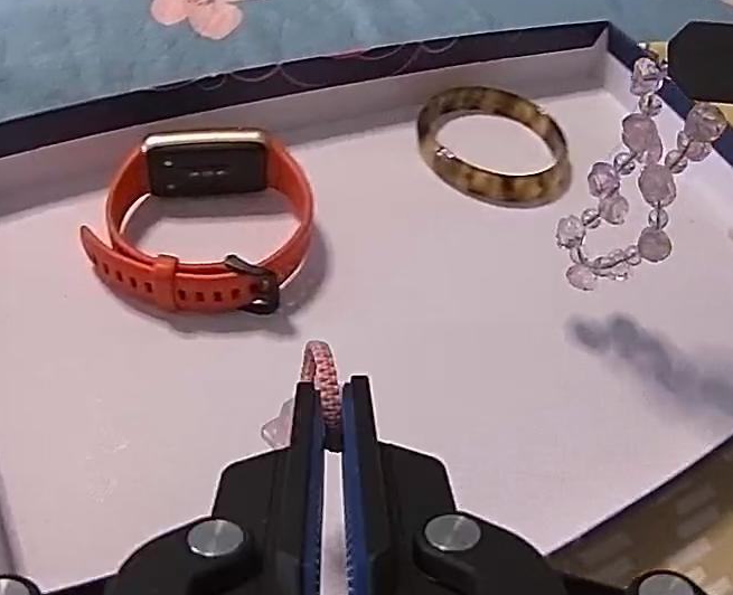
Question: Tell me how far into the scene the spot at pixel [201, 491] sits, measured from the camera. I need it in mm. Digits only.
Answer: 167

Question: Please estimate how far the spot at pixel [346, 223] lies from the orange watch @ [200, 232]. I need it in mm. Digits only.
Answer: 49

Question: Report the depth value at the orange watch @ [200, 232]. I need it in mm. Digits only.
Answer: 220

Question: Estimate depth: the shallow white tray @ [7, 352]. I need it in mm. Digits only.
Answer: 182

